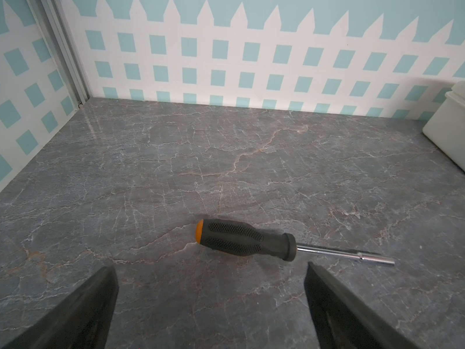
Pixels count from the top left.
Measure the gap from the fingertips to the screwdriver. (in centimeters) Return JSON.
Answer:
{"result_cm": 8.4}
